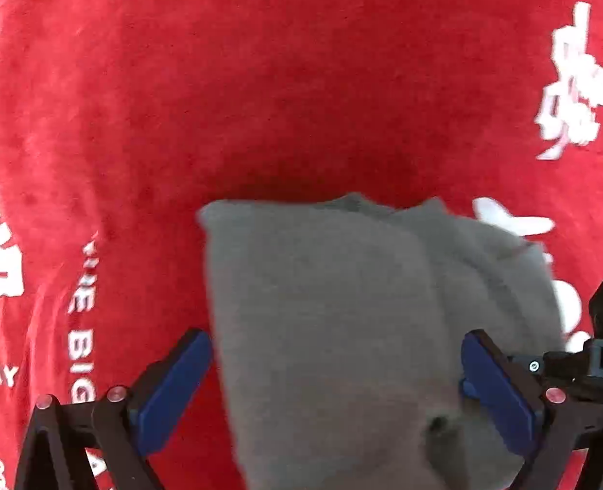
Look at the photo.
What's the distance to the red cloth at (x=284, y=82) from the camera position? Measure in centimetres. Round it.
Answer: 19 centimeters
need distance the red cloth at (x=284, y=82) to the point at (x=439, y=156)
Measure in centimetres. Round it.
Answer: 16 centimeters
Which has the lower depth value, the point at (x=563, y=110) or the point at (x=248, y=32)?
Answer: the point at (x=248, y=32)
